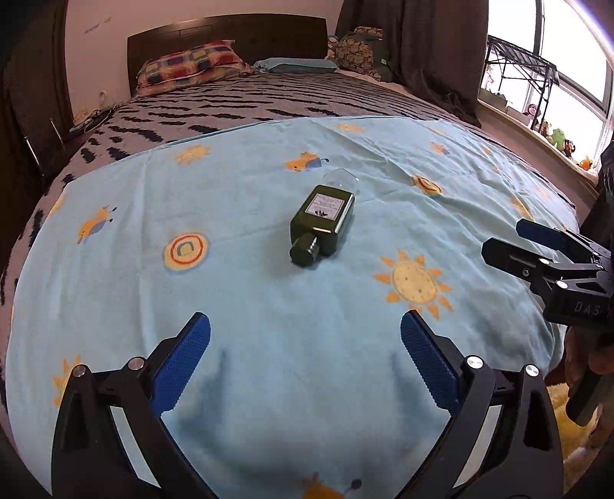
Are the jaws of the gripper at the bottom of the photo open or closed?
The gripper's jaws are open.

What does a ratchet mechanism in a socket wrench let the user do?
It lets them keep turning a fastener in one direction by swinging the handle back and forth without lifting the wrench off.

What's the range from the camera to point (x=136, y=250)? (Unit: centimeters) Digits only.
17.7

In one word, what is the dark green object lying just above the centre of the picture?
Bottle

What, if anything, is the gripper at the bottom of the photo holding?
Nothing

